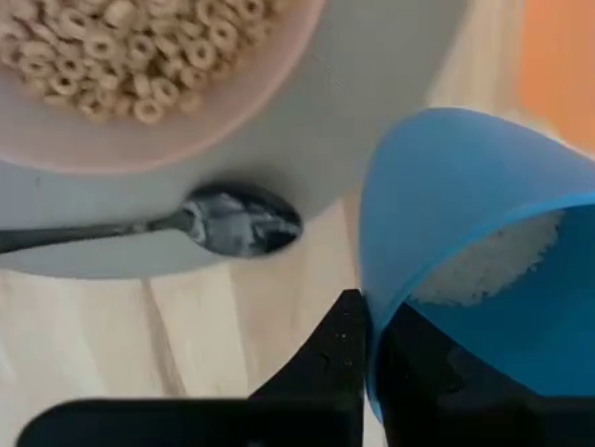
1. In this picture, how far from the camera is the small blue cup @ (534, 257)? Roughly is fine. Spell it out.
Fifteen centimetres
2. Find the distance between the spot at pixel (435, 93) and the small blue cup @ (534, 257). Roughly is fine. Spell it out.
Eleven centimetres
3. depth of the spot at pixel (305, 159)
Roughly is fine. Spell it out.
Twenty-three centimetres
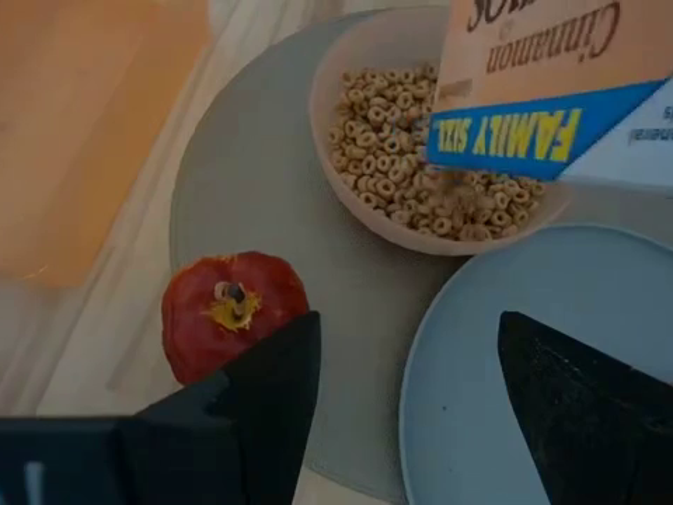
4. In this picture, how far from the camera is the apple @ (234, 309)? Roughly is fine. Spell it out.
Twenty centimetres
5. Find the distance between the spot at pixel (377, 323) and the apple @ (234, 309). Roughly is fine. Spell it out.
Eleven centimetres
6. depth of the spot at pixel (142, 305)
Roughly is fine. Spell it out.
Twenty-nine centimetres
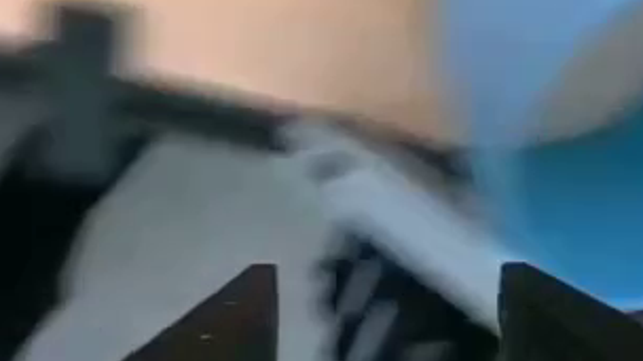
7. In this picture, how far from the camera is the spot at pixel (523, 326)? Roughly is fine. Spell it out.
Nine centimetres
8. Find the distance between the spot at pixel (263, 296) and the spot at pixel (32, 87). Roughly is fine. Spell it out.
Fifteen centimetres
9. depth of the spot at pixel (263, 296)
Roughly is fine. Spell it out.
Nine centimetres
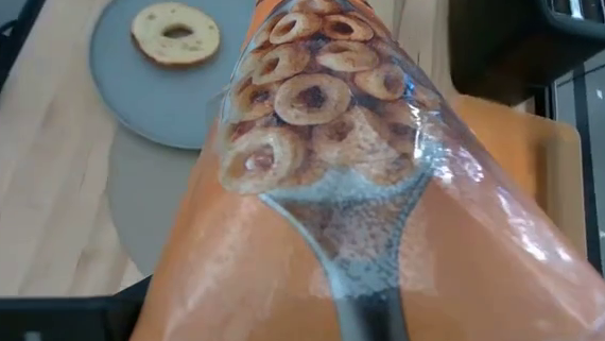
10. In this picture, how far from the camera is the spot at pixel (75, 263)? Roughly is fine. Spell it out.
Thirty-six centimetres
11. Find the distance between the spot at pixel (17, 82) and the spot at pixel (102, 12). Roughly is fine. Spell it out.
Thirteen centimetres
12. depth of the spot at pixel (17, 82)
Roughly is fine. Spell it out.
Forty-one centimetres
